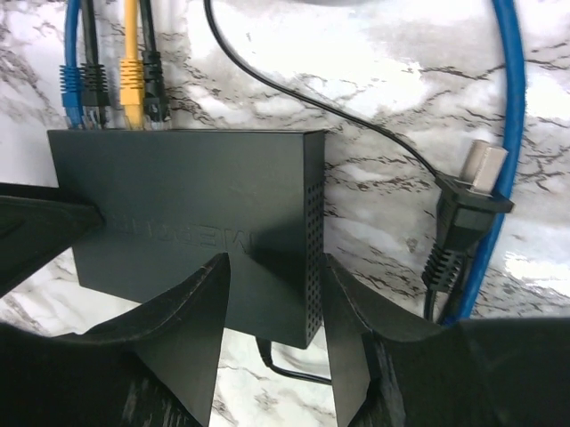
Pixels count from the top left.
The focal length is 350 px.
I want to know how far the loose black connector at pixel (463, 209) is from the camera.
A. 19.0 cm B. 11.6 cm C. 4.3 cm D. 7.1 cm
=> B
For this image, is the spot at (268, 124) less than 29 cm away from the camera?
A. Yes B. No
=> A
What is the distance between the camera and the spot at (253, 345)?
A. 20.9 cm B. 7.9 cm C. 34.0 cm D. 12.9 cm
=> A
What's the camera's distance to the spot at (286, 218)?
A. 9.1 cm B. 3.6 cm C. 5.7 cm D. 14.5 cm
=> D
